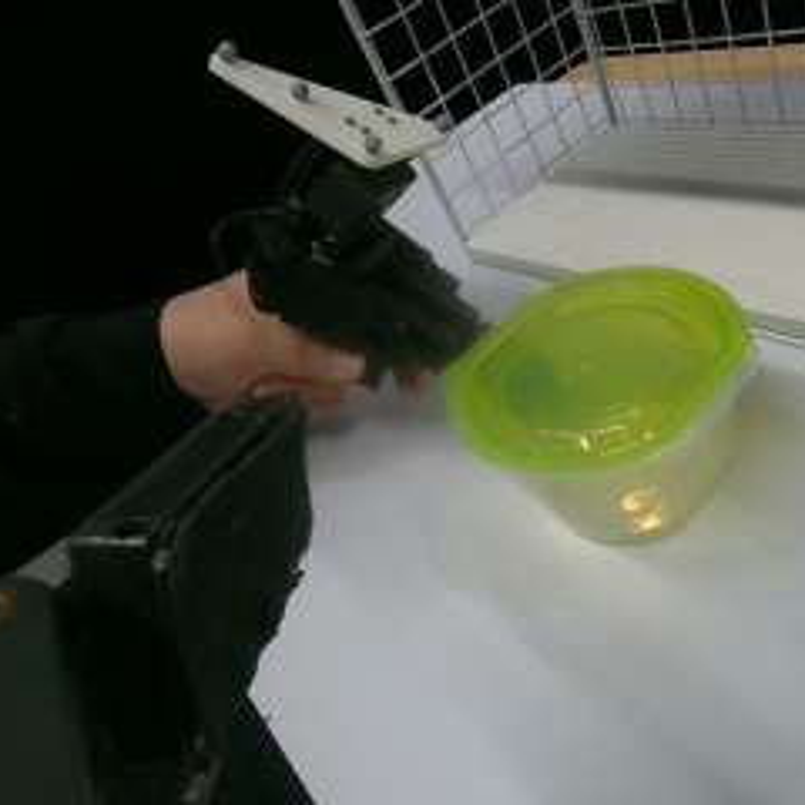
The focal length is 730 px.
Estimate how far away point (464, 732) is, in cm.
23.8
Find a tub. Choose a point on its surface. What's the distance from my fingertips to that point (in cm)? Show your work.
Where the fingertips would meet: at (569, 444), depth ~ 11.2 cm
Tub: at (608, 360), depth ~ 26.4 cm
Ahead = object depth - fingertip depth = 26.4 - 11.2 = 15.2 cm
Right of the fingertips ~ 2.6 cm
Down from the fingertips ~ -2.1 cm
Straight-line distance = sqrt(ahead**2 + right**2 + down**2) = sqrt(15.2**2 + 2.6**2 + (-2.1)**2) = 15.6 cm
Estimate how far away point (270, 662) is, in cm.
29.2
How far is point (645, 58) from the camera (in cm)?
62.9
